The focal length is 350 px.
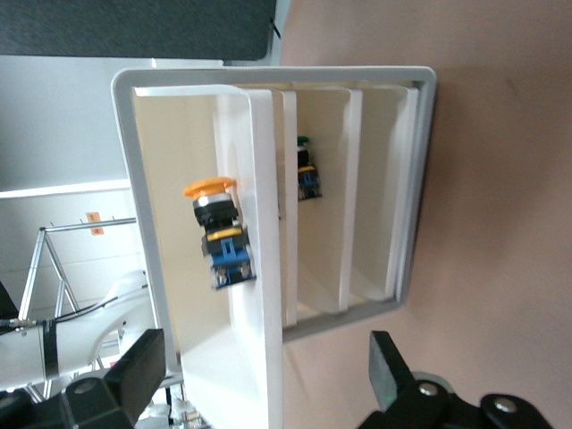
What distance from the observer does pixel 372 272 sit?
1.474 feet

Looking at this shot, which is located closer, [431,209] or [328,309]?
[431,209]

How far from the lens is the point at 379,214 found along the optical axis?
16.49 inches

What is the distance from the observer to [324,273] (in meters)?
0.434

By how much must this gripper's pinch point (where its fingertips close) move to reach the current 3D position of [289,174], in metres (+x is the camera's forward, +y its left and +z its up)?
(0.155, -0.011, 0.102)

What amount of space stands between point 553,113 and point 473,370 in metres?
0.249

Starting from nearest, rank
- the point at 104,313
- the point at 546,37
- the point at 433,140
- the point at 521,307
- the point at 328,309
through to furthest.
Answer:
the point at 546,37 → the point at 521,307 → the point at 433,140 → the point at 328,309 → the point at 104,313

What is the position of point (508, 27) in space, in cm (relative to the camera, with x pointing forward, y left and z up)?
(27.0, -17.3, 15.0)

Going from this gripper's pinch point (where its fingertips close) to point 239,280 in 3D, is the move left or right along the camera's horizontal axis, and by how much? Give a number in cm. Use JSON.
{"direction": "left", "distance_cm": 2.8}

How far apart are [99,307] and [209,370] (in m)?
0.332

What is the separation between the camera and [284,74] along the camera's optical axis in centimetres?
27.7

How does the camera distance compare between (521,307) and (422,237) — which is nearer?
(521,307)

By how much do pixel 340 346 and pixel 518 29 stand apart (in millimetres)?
524

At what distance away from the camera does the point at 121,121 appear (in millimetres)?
246

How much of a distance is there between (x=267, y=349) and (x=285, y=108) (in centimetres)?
19.4

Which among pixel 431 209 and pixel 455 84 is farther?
pixel 431 209

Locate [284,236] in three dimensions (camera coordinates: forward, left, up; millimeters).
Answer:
(354, 4, -18)

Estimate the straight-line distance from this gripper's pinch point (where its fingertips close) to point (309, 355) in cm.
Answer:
65.7

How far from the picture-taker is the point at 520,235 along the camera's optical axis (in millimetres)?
282

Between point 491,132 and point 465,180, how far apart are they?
4.9cm

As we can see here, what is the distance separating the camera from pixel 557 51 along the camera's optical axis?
9.51 inches

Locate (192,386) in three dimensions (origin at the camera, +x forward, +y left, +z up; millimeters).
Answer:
(318, 89, -155)

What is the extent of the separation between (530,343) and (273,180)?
26.4 cm

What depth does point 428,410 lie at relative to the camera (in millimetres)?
95

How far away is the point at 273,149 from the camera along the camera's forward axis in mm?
181

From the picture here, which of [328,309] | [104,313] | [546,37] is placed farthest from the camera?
[104,313]

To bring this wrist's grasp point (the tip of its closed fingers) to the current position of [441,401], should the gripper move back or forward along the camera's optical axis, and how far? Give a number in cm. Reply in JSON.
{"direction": "back", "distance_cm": 6.5}
